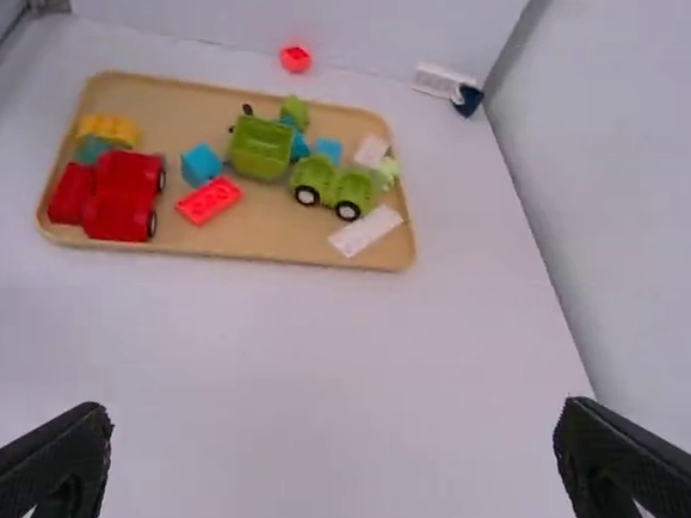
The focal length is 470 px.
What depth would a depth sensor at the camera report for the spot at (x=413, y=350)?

about 45.5 centimeters

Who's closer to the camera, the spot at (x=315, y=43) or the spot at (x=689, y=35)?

the spot at (x=689, y=35)

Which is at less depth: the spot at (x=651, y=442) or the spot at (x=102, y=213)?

the spot at (x=651, y=442)

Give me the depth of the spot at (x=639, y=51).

about 51.4 centimeters

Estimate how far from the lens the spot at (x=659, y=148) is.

about 47.5 centimeters

